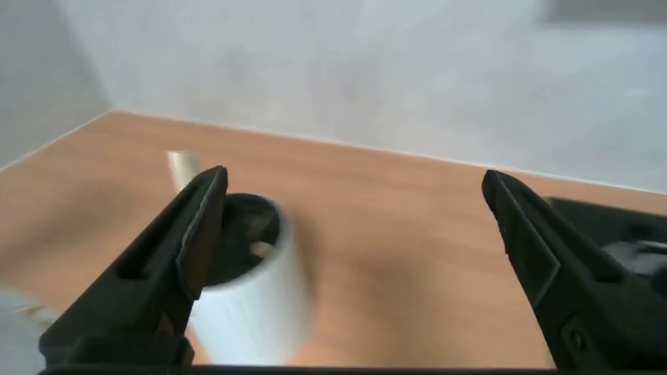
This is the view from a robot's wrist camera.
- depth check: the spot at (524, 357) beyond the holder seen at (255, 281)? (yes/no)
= yes
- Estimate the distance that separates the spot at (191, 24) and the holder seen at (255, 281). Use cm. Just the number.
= 75.2
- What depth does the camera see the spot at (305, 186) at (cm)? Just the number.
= 81.4
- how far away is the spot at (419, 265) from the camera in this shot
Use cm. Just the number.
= 60.8
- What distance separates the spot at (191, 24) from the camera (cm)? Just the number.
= 84.3
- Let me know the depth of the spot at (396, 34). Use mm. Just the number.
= 679
